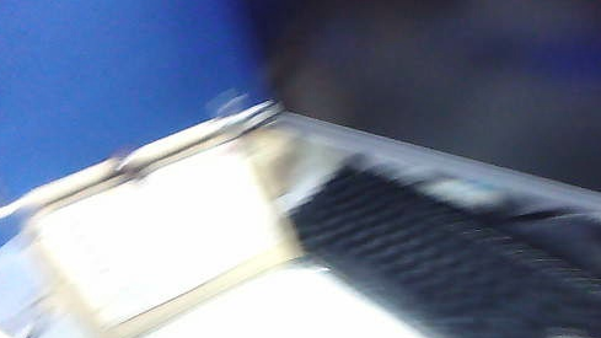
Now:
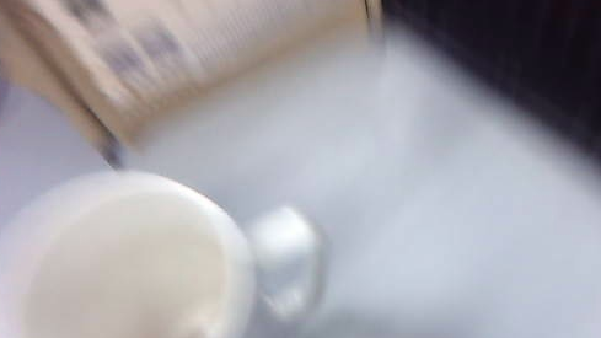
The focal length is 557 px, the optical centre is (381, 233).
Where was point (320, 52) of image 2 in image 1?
[255, 285]
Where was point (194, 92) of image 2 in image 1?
[168, 316]
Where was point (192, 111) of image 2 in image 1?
[167, 329]
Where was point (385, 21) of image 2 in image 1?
[297, 262]
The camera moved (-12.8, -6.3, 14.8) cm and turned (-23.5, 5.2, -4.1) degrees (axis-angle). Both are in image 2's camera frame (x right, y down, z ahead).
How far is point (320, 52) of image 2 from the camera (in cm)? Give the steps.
In image 1: (255, 285)
Lens distortion: small
With the camera's turn undone = (255, 285) rotated by (23.5, -5.2, 4.1) degrees = (197, 36)
Disparity in x = 197 - 320 = -123 px
Pixels from centre = 197 - 381 = -184 px
Depth = (focal length * move right - pixels from centre * move ahead) / disparity = (557 * (-12.8) - (-184) * 14.8) / (-123) = (-7129.6 - (-2723.2)) / (-123) = -4406.4 / (-123) = 35.8 cm
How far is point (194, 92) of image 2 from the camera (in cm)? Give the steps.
In image 1: (168, 316)
Lens distortion: small
With the camera's turn undone = (168, 316) rotated by (23.5, -5.2, 4.1) degrees = (102, 63)
Disparity in x = 102 - 194 = -92 px
Pixels from centre = 102 - 381 = -279 px
Depth = (focal length * move right - pixels from centre * move ahead) / disparity = (557 * (-12.8) - (-279) * 14.8) / (-92) = (-7129.6 - (-4129.2)) / (-92) = -3000.4 / (-92) = 32.6 cm
